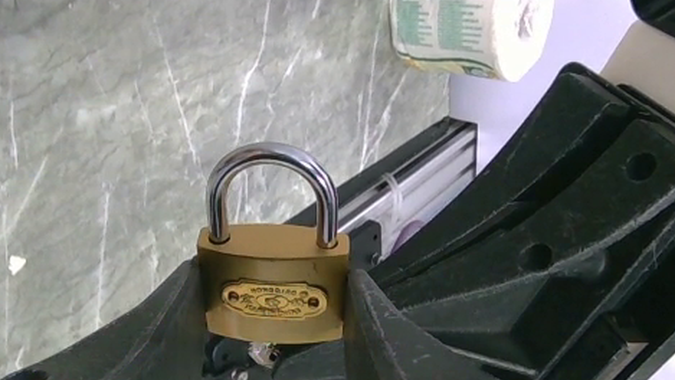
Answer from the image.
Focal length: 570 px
Depth of the brass padlock near (274, 279) from the viewer? Give it in centimetres. Roughly 13.7cm.
is the brass padlock near (274, 279) over 2cm wide
Write 1 for yes and 0 for no. 1
